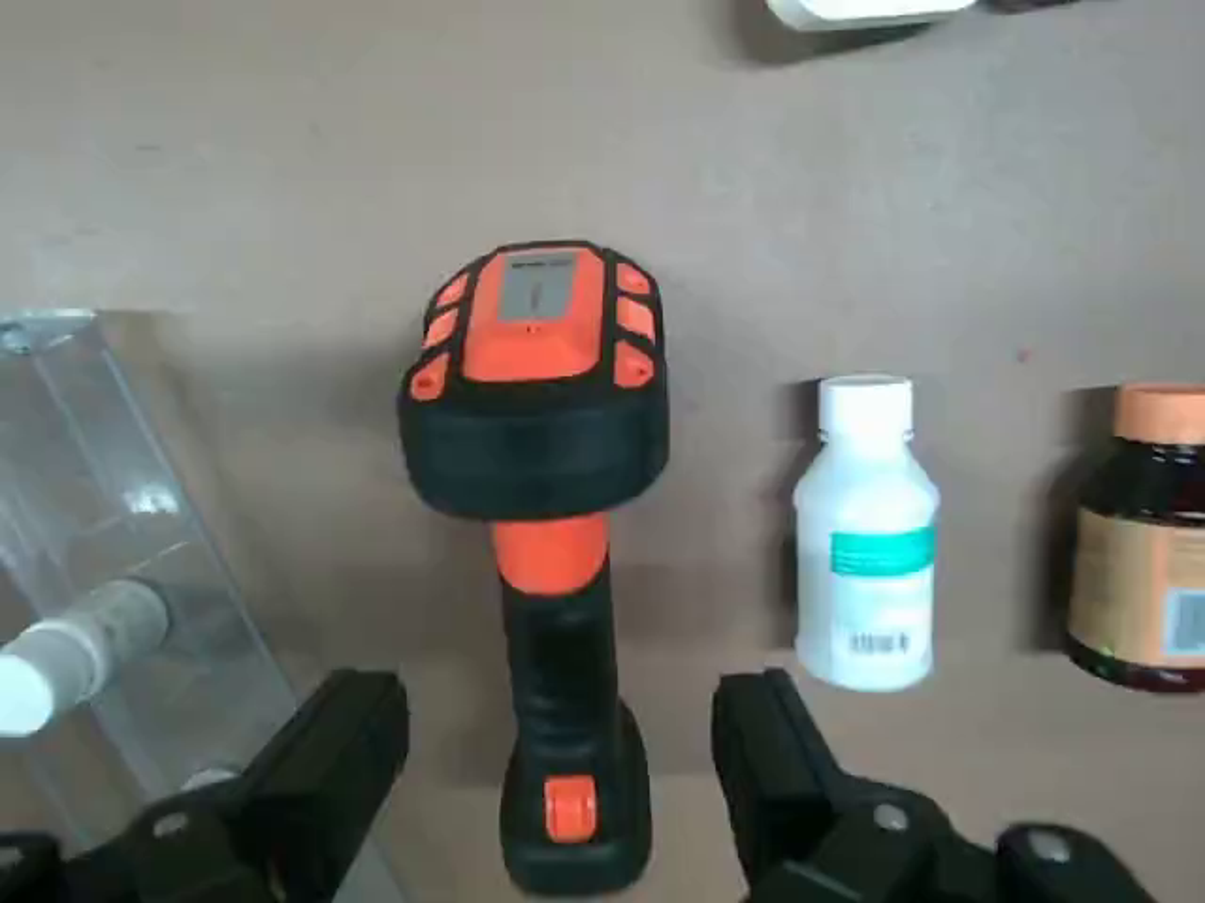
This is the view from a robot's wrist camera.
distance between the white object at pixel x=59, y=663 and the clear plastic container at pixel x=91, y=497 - 0.065 m
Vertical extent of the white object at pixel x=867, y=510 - 0.044 m
